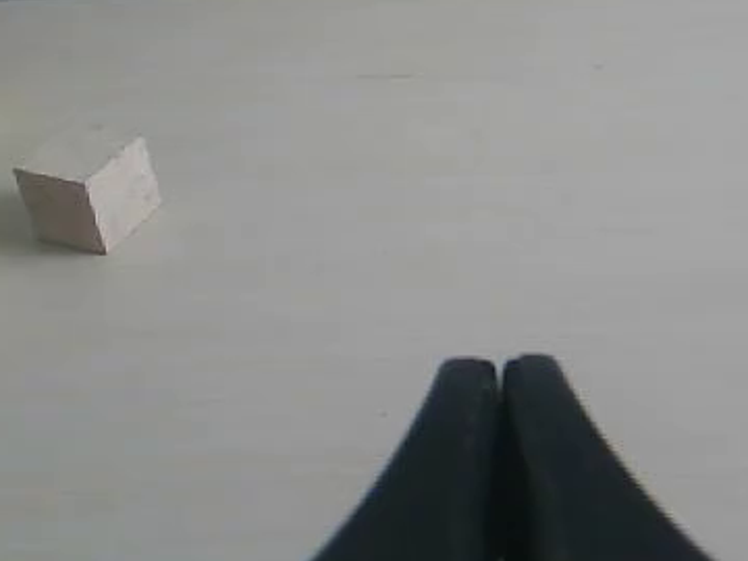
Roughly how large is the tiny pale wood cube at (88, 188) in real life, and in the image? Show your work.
Real size ≈ 5.8 cm
Edges: (71, 129), (107, 253)
Size in the image = √((107 − 71)² + (253 − 129)²) = 129 px
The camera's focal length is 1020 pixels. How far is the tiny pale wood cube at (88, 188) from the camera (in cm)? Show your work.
Depth = focal length × real size ÷ size in the image = 1020 × 5.8 ÷ 129 = 45.9 cm
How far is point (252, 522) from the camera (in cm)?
32.6
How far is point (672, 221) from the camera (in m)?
0.450
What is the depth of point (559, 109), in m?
0.534
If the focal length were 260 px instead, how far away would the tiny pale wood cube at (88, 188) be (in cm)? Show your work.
Depth = focal length × real size ÷ size in the image = 260 × 5.8 ÷ 129 = 11.7 cm
